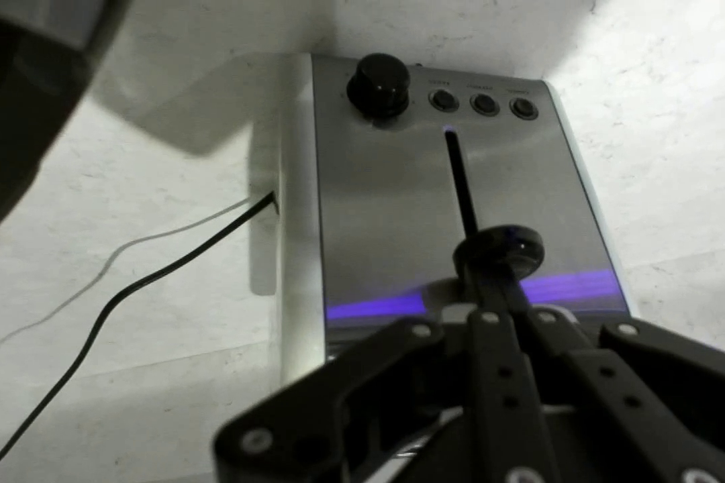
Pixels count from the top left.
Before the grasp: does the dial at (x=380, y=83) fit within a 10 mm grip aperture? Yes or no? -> No.
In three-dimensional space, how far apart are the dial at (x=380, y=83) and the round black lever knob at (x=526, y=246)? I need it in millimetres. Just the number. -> 104
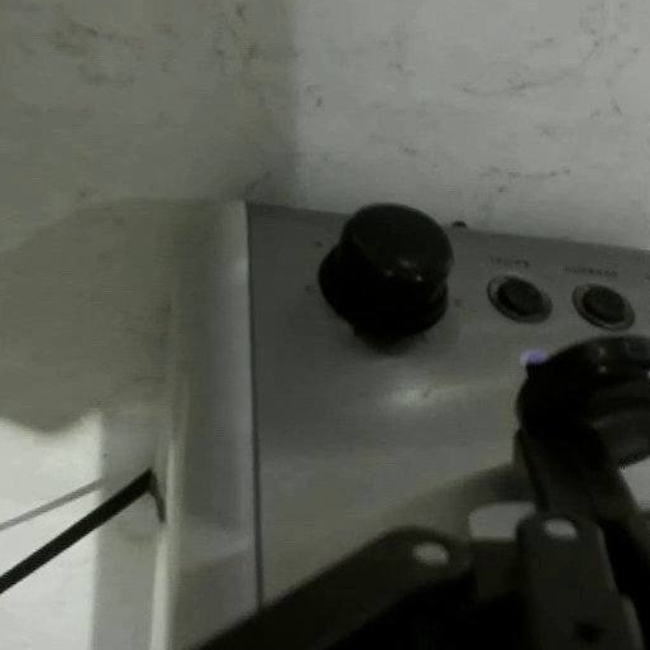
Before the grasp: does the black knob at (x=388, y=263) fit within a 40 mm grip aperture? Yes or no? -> Yes.
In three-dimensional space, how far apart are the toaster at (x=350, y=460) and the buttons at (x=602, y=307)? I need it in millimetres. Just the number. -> 77
